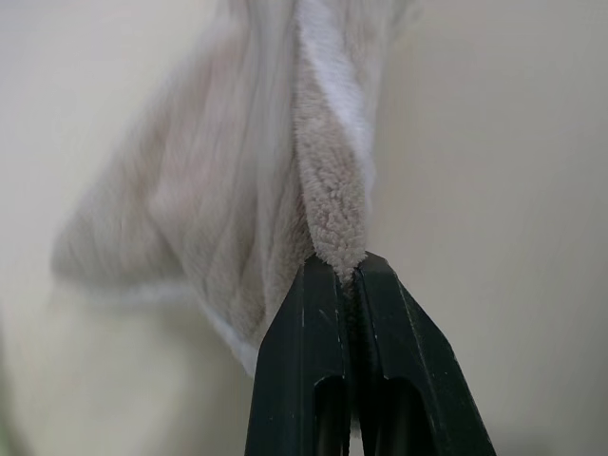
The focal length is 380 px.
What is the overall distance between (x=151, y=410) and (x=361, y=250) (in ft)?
0.36

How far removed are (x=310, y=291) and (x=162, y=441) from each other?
10.3cm

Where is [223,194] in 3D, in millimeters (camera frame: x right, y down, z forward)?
(-25, -11, 119)

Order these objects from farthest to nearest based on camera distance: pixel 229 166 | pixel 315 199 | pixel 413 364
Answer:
pixel 229 166 > pixel 315 199 > pixel 413 364

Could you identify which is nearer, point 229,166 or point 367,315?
point 367,315

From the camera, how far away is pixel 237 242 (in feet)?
0.36

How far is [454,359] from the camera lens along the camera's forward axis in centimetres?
6.2

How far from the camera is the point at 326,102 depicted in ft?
0.31

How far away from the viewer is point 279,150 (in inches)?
3.56

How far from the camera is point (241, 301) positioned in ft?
0.35

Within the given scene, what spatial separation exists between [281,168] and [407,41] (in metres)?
0.07

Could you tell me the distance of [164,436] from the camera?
0.13m

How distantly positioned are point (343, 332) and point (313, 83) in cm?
6.5

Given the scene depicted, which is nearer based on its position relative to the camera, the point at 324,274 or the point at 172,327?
the point at 324,274

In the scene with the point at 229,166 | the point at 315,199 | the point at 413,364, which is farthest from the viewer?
the point at 229,166

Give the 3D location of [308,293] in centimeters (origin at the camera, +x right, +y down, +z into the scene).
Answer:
(0.1, 1.2, 7.1)

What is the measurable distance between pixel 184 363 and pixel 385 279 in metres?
0.09

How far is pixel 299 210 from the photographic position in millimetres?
86

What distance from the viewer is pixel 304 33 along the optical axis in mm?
107

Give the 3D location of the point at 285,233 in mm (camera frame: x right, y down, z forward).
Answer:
(-4, 1, 88)

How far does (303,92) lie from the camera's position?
95mm

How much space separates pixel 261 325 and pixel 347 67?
76mm
